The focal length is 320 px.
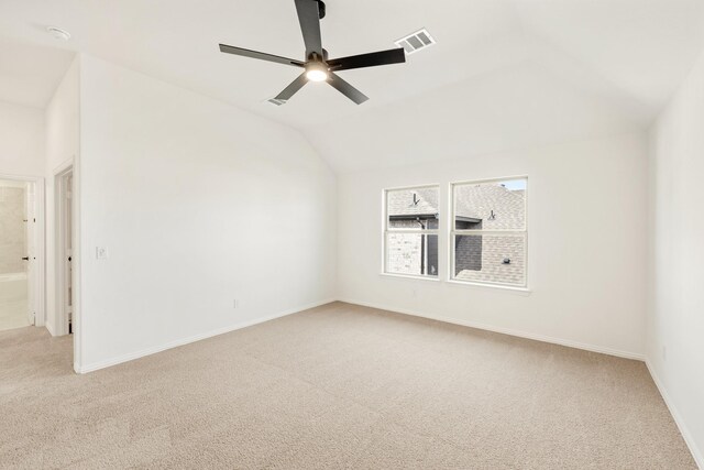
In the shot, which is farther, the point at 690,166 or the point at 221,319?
the point at 221,319

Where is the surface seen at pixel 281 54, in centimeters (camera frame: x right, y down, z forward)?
(-68, -173, 302)

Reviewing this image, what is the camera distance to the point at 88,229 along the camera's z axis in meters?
3.12

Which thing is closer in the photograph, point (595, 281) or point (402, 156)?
point (595, 281)

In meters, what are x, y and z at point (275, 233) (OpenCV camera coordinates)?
(-1.22, -0.02, 5.02)

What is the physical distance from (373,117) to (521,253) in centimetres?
281

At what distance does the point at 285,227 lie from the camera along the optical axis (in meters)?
5.19

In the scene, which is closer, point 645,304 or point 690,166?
point 690,166

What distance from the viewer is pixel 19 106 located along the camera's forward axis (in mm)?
4215

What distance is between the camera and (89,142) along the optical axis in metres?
3.14

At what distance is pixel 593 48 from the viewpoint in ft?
7.89

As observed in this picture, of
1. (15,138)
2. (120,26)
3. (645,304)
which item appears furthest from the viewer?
(15,138)

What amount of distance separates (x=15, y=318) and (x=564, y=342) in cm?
780

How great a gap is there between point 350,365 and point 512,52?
11.3 feet

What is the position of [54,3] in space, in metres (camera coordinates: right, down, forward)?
(-2.22, -1.72, 2.35)

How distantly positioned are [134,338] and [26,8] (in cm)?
304

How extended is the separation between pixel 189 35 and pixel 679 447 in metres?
4.77

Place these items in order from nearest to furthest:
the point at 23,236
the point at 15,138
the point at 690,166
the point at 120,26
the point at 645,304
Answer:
the point at 690,166
the point at 120,26
the point at 645,304
the point at 15,138
the point at 23,236

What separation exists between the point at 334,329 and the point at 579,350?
300 cm

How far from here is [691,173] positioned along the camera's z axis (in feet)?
7.09

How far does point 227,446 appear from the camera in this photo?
2078mm

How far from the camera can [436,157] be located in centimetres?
488

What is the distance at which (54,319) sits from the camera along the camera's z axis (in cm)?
408
